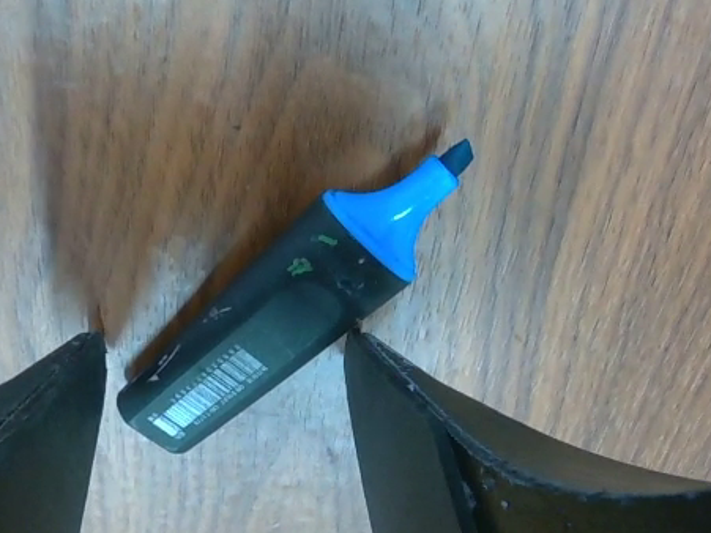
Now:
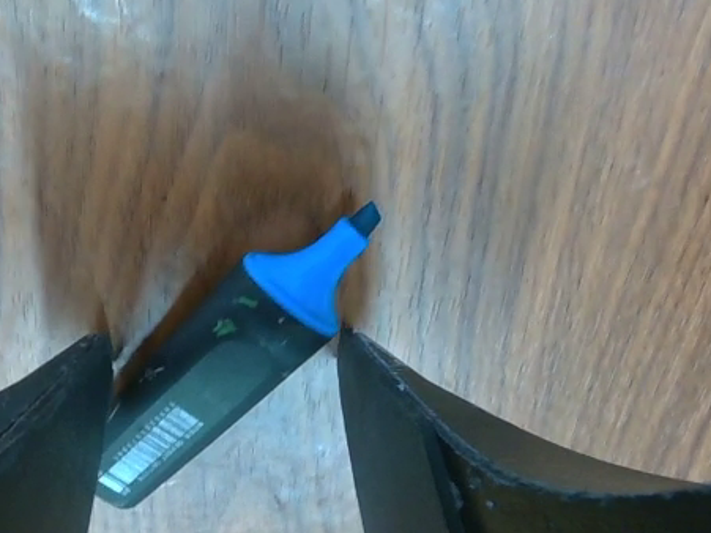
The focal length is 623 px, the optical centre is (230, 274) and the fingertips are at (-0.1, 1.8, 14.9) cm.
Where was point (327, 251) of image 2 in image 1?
[412, 191]
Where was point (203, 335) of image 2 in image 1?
[276, 275]
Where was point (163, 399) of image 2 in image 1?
[227, 341]
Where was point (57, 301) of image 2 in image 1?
[119, 234]
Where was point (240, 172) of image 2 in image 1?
[320, 101]
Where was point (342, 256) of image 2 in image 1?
[430, 196]
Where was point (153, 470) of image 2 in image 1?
[210, 414]
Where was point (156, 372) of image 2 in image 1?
[223, 312]
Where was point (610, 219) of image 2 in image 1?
out of view
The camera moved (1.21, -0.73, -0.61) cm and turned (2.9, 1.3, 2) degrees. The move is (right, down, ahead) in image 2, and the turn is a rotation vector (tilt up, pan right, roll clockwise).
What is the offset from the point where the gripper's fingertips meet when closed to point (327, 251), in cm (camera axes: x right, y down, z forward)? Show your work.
In image 1: (412, 191)
Lens distortion: small
Without the rotation = (412, 191) rotated by (-2.9, -1.3, -2) degrees = (393, 217)
Shift in x = 393 - 327 = 66 px
Pixels from centre = 393 - 230 = 163 px
Depth = (focal length · move right - pixels from centre · move ahead) / shift = (623 · 1.21 - 163 · (-0.61)) / 66 = (753.83 - (-99.43)) / 66 = 853.26 / 66 = 12.9 cm
Right of the camera = (x - centre x) · depth / focal length = (327 - 230) · 12.9 / 623 = 2.0 cm
Down from the camera = (y - centre y) · depth / focal length = (251 - 274) · 12.9 / 623 = -0.5 cm
Offset = (right, down, depth) - fingertips = (2.0, -0.5, 12.9) - (-0.1, 1.8, 14.9) = (2.1, -2.3, -2.0) cm
Between the fingers? no
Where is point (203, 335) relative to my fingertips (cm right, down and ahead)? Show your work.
In image 1: (276, 275)
Lens distortion: small
Without the rotation = (276, 275) rotated by (-2.9, -1.3, -2) degrees = (262, 305)
Shift in x = 262 - 203 = 59 px
Pixels from centre = 262 - 230 = 32 px
Depth = (focal length · move right - pixels from centre · move ahead) / shift = (623 · 1.21 - 32 · (-0.61)) / 59 = (753.83 - (-19.52)) / 59 = 773.35 / 59 = 13.1 cm
Right of the camera = (x - centre x) · depth / focal length = (203 - 230) · 13.1 / 623 = -0.6 cm
Down from the camera = (y - centre y) · depth / focal length = (335 - 274) · 13.1 / 623 = 1.3 cm
Offset = (right, down, depth) - fingertips = (-0.6, 1.3, 13.1) - (-0.1, 1.8, 14.9) = (-0.5, -0.5, -1.8) cm
Between the fingers? maybe
